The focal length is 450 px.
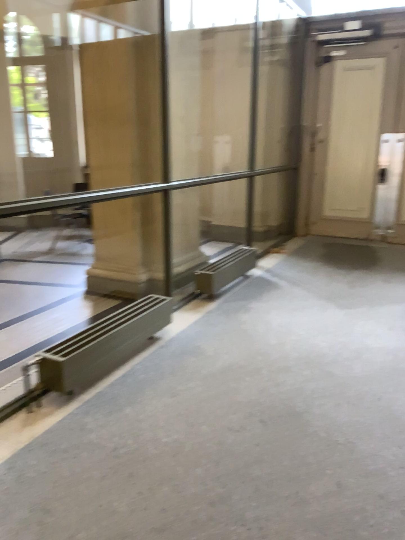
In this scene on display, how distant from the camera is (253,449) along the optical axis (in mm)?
2258

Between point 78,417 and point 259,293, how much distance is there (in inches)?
99.7

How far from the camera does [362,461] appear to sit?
217cm

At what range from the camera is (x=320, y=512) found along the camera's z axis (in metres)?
1.87

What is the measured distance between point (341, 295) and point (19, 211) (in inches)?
127

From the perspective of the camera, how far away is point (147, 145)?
4.34m

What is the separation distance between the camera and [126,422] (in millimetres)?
2479

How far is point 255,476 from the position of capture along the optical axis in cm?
207

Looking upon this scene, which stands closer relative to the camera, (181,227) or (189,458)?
(189,458)

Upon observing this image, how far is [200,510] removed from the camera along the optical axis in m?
1.88

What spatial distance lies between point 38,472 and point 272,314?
8.11ft

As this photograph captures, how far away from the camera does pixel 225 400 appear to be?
2.68 meters

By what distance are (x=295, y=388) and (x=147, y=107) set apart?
114 inches

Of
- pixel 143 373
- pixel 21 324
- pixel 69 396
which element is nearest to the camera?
pixel 69 396

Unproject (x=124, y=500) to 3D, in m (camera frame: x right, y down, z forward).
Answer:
(-0.34, 0.99, 1.93)

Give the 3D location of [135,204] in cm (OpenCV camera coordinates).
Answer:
(-68, -64, 450)

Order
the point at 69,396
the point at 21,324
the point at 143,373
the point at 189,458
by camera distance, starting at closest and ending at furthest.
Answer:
1. the point at 189,458
2. the point at 69,396
3. the point at 143,373
4. the point at 21,324

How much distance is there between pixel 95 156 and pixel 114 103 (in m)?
0.54

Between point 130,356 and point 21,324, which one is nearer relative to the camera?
point 130,356

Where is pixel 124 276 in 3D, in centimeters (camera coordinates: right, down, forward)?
(-80, 8, 460)

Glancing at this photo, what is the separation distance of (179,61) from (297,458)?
3.83 metres

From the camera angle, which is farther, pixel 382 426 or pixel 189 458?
pixel 382 426

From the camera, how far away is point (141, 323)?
127 inches
